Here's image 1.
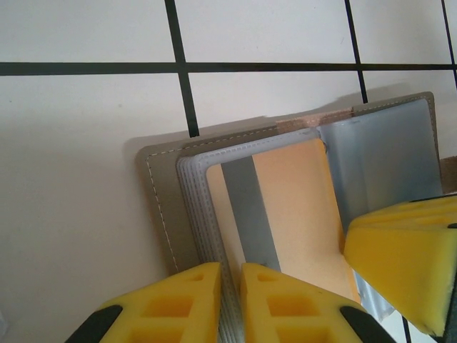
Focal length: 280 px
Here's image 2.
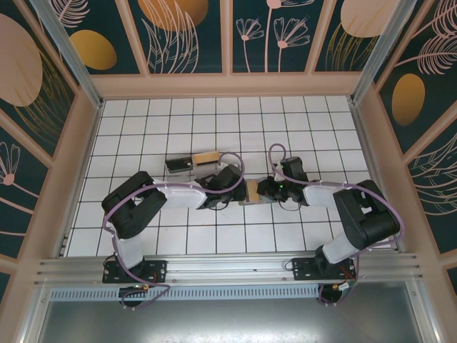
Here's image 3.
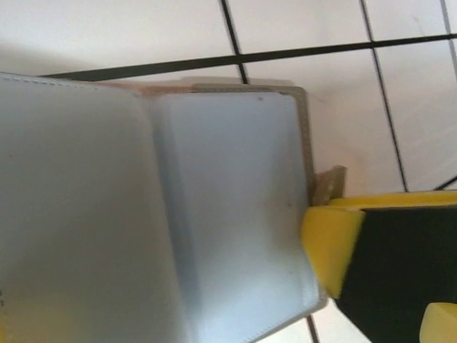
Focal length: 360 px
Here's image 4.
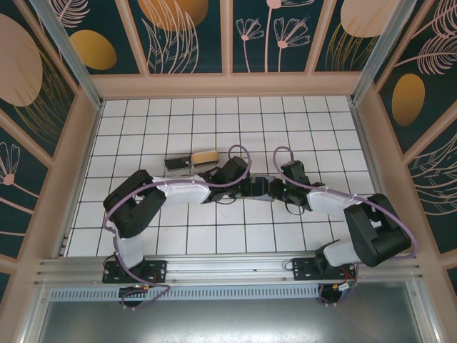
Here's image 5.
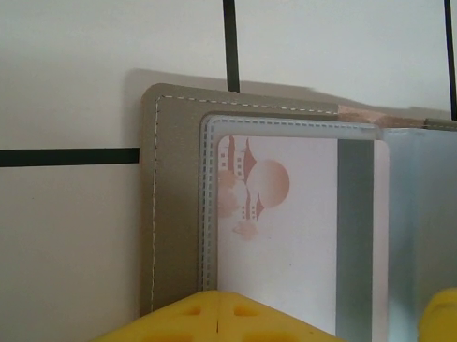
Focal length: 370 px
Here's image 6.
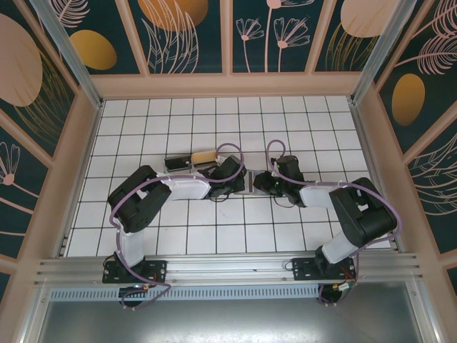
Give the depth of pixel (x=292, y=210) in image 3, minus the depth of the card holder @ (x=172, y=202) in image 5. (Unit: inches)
2.4 inches
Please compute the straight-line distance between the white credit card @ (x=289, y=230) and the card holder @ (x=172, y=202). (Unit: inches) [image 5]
1.3 inches
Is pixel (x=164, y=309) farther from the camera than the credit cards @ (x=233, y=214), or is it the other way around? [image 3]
the credit cards @ (x=233, y=214)
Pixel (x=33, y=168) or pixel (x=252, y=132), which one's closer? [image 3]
pixel (x=33, y=168)
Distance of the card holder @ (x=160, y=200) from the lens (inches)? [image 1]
3.8 inches
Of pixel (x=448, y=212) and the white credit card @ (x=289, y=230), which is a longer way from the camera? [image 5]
pixel (x=448, y=212)
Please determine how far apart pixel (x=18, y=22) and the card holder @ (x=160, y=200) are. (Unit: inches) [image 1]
2.7 inches
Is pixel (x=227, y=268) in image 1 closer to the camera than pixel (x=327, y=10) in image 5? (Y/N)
Y
